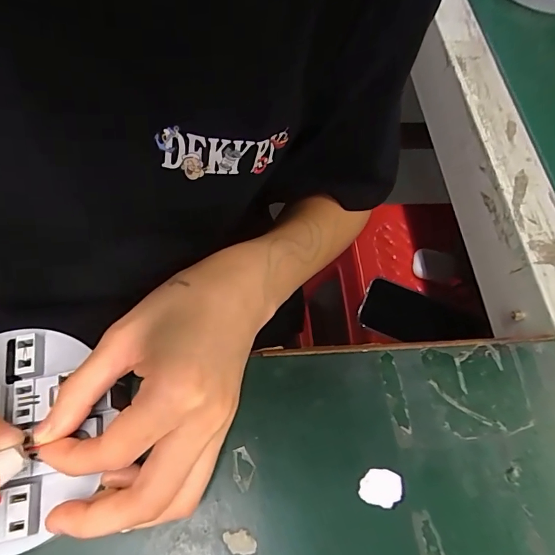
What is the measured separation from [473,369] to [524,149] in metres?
0.184

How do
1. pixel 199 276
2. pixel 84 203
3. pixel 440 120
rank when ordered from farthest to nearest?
pixel 440 120
pixel 84 203
pixel 199 276

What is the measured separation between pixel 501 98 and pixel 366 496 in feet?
1.028

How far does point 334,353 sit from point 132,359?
11.4 centimetres

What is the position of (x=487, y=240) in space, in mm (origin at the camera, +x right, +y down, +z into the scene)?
(157, -28, 317)

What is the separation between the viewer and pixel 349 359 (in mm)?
241

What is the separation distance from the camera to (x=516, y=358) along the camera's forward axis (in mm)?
242

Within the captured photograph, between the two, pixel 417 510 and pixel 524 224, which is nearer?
pixel 417 510

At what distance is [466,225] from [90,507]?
319 millimetres

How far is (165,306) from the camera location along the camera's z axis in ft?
0.632

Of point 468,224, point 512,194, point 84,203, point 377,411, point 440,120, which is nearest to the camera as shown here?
point 377,411

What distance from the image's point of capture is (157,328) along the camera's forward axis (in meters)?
0.185

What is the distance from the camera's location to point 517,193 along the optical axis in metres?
0.300

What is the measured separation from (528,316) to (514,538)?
0.131 m

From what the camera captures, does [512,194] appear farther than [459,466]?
Yes

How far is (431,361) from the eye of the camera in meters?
0.242

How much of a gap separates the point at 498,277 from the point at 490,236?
1.23 inches

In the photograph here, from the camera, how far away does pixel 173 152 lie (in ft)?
0.758

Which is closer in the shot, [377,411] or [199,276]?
[199,276]

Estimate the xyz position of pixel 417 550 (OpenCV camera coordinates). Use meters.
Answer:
(0.067, 0.132, 0.204)

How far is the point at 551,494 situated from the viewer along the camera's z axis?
0.217 m

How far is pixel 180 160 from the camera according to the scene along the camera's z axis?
0.234 metres

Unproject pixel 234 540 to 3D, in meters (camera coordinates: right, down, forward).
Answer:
(-0.021, 0.127, 0.200)
